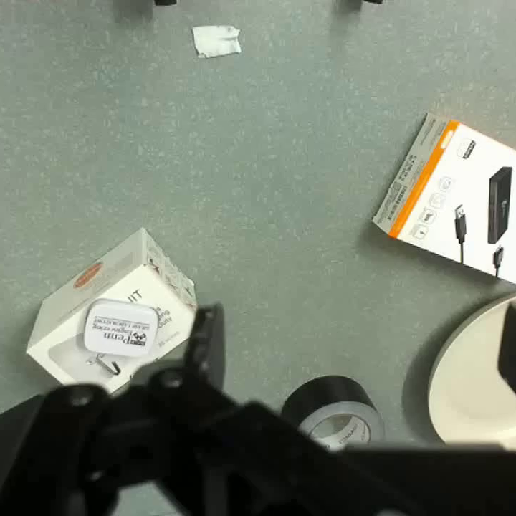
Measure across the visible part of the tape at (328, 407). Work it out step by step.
Physical size ~ 11.3 cm
Edge pixels: (300, 386), (377, 440)
Apparent size = sqrt((377 - 300)**2 + (440 - 386)**2) = 94 px
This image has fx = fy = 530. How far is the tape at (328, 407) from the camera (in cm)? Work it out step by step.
Distance = focal length * physical size / apparent size = 530 * 11.3 / 94 = 63.7 cm
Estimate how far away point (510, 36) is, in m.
0.519
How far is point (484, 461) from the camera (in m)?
0.093
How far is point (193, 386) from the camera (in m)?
0.113
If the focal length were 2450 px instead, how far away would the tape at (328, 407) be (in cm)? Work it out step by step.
Distance = focal length * physical size / apparent size = 2450 * 11.3 / 94 = 294.5 cm
